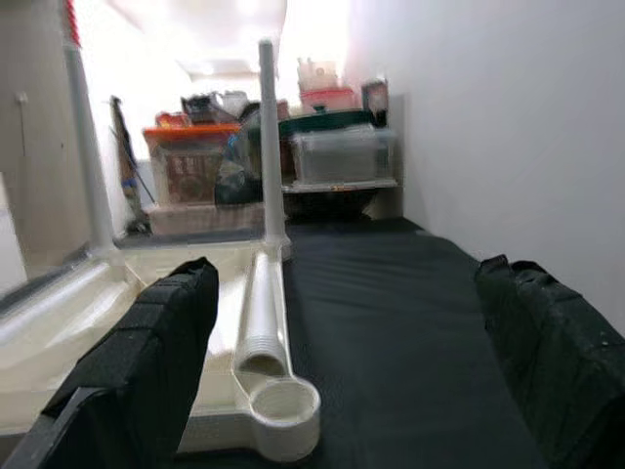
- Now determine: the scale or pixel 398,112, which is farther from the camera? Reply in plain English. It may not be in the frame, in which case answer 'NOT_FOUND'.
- NOT_FOUND
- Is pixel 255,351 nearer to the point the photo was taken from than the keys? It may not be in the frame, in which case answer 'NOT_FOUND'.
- NOT_FOUND
